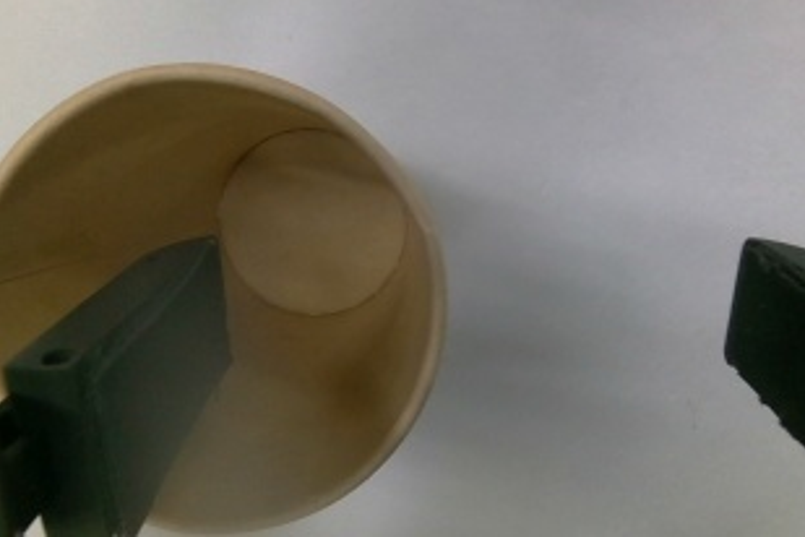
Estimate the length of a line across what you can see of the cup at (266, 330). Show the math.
Physical size ≈ 7.1 cm
Endpoints: (20, 141), (402, 435)
Apparent size = √((402 − 20)² + (435 − 141)²) = 482 px
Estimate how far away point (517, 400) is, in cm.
17.3
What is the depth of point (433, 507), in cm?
18.0
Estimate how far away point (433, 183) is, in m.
0.162
